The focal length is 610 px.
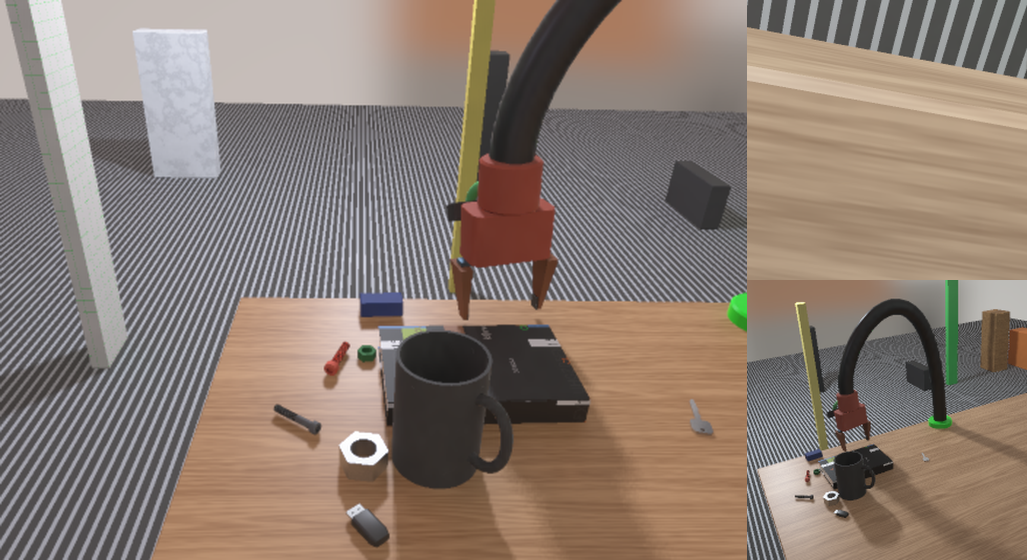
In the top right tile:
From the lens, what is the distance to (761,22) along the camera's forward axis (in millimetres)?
791

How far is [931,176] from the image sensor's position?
11.4cm

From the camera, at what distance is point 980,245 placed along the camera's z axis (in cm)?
12.2

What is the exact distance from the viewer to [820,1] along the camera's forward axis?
79.2 cm

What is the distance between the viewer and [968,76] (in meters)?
0.131

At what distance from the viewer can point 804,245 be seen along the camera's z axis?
116 mm

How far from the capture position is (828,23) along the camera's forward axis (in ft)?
2.640
